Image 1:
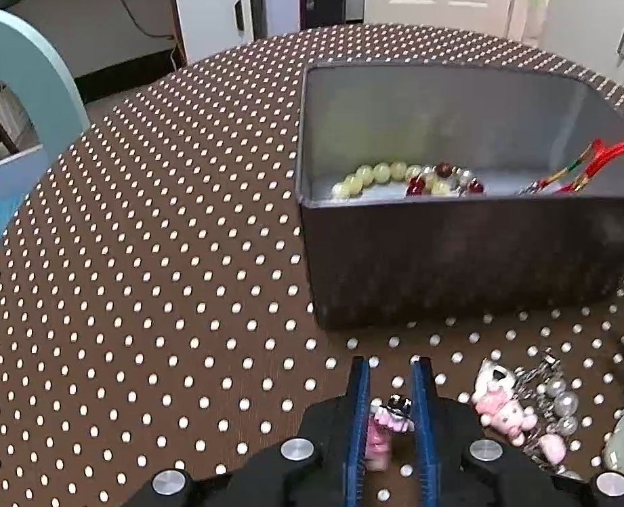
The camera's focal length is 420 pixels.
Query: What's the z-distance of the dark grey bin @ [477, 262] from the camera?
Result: 13.7 cm
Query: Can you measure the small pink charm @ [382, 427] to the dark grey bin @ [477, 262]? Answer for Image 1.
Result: 6.8 cm
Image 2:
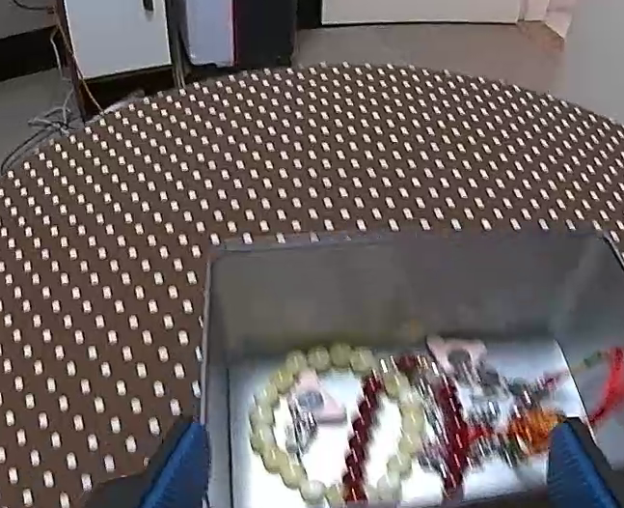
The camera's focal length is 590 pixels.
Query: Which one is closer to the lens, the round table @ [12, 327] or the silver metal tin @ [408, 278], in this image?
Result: the silver metal tin
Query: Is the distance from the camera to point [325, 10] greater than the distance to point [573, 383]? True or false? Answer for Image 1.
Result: true
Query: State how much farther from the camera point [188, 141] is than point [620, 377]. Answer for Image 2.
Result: 18.1 cm
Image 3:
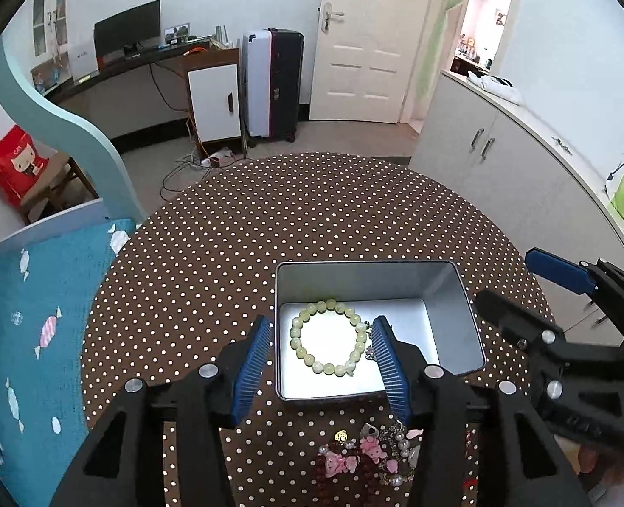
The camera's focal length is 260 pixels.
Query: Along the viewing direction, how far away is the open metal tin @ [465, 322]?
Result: 17.2 cm
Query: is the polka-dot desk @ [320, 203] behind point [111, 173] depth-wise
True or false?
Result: false
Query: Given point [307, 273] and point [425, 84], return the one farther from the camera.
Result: point [425, 84]
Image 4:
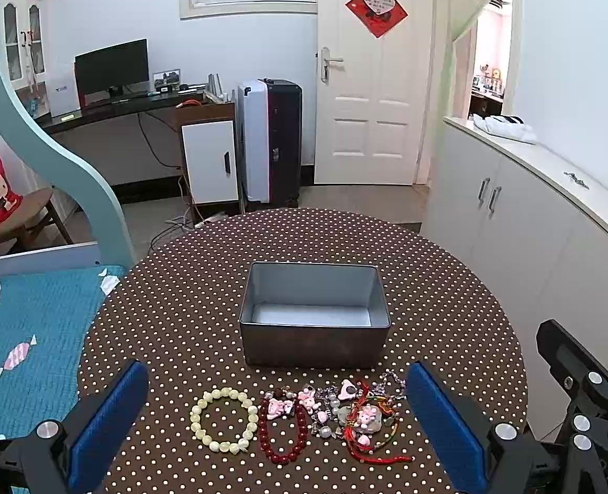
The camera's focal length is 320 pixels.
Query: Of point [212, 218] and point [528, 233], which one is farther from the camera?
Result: point [212, 218]
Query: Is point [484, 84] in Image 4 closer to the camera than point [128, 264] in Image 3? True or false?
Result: false
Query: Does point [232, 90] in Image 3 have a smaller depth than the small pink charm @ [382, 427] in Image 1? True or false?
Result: false
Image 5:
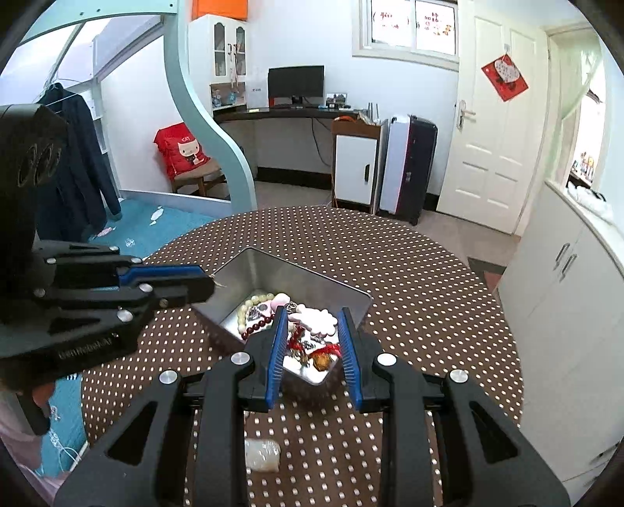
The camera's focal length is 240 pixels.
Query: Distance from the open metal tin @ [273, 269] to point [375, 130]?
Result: 137.3 cm
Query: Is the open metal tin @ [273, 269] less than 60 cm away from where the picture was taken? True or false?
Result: true
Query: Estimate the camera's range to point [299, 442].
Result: 15.8 cm
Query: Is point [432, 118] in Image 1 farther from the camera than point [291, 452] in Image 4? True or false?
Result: false
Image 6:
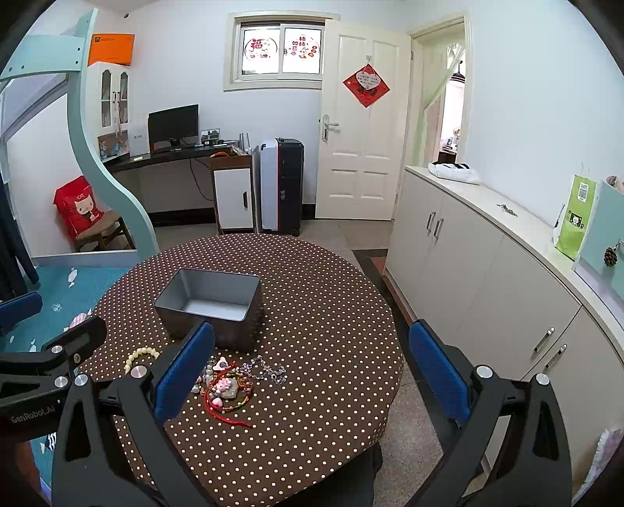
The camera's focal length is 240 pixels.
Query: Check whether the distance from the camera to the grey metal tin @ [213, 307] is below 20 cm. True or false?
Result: false
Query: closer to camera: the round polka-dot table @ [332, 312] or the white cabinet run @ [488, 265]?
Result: the round polka-dot table
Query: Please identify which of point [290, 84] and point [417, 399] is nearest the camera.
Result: point [417, 399]
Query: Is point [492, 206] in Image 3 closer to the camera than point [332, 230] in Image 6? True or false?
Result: true
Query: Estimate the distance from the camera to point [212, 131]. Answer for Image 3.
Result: 134.7 cm
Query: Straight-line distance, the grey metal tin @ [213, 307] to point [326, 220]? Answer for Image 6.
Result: 208.0 cm
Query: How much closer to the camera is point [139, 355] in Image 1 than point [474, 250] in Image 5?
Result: 135.0 cm
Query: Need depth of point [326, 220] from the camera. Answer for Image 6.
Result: 239.4 cm
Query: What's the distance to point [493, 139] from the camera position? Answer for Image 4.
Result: 103.3 cm
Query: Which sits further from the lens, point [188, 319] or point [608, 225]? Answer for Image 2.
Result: point [608, 225]
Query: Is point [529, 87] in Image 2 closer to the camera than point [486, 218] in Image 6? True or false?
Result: false
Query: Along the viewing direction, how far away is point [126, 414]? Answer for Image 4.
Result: 7.9 cm
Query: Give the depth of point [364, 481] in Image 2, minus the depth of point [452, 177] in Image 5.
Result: -151.1 cm
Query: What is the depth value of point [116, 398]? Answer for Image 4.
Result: 7.4 cm
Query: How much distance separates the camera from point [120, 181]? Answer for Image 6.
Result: 172.5 cm
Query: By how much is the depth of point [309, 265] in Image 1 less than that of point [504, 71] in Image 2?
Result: 179.3 cm
